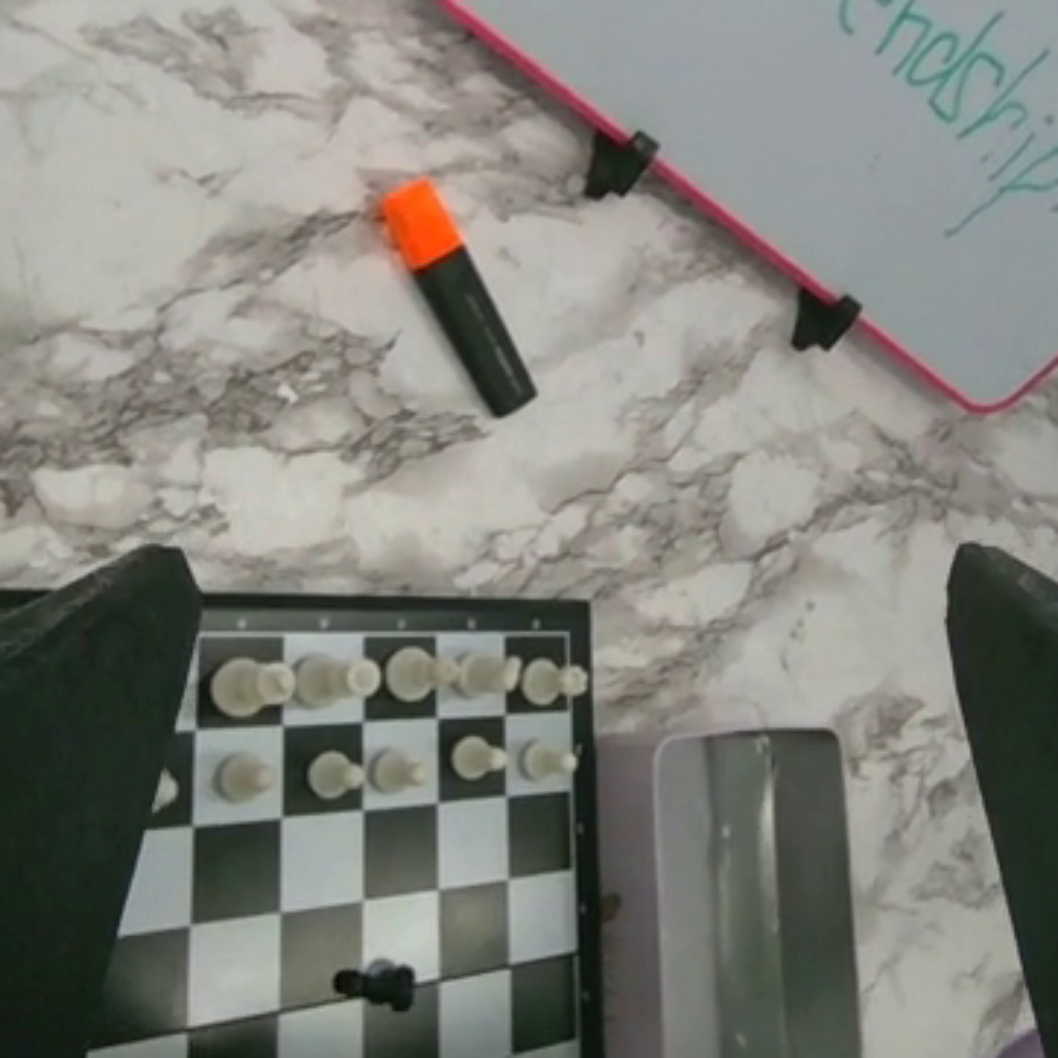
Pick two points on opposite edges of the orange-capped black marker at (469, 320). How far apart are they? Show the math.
Real span: about 10.4 cm
Endpoints: (400, 187), (515, 407)
Span in the image = sqrt((515 - 400)^2 + (407 - 187)^2) = 248 px
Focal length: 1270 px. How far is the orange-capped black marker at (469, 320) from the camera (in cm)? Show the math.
Distance = focal length * real span / span in the image = 1270 * 10.4 / 248 = 53.3 cm
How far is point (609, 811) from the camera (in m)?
0.524
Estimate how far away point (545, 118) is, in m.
0.600
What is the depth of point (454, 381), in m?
0.540
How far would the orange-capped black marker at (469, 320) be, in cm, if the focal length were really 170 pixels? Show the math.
Distance = focal length * real span / span in the image = 170 * 10.4 / 248 = 7.1 cm
